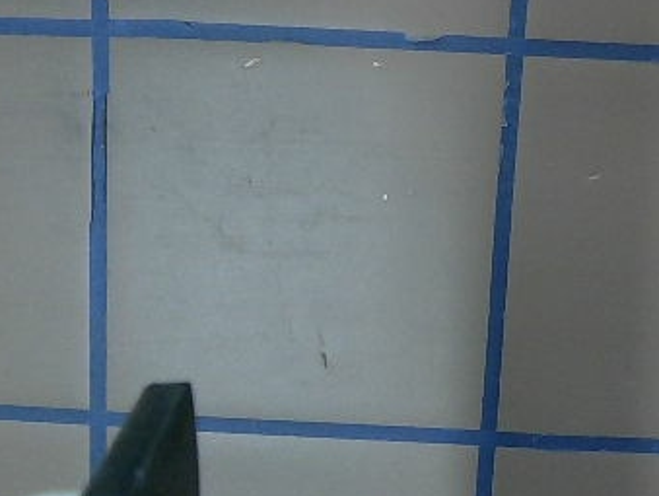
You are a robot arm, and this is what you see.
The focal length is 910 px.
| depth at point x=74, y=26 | 52.7 centimetres |
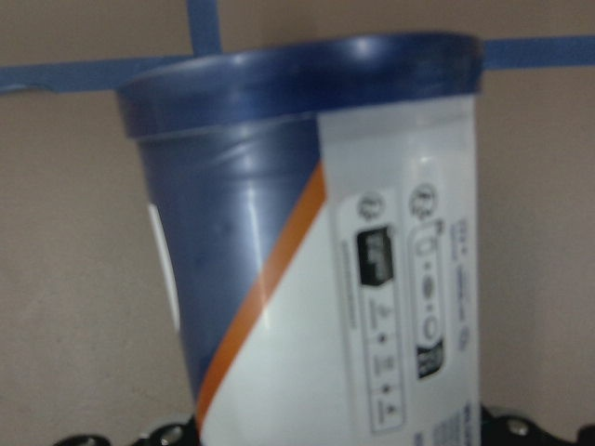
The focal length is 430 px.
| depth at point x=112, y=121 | 14.2 centimetres |
